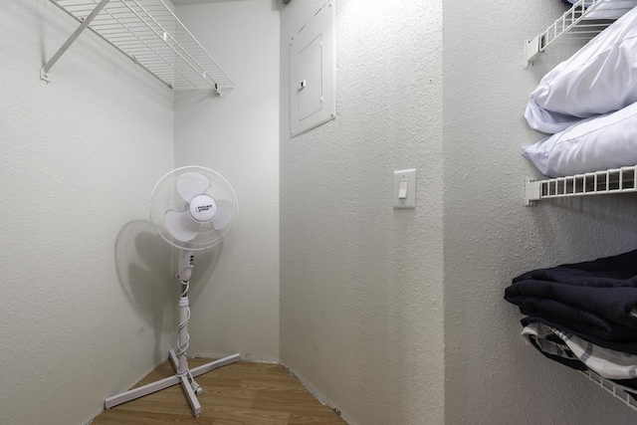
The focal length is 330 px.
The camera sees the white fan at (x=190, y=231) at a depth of 1.46 m.
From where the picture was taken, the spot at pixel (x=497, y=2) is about 0.99 m away.
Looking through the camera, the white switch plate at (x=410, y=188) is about 1.07 m away.
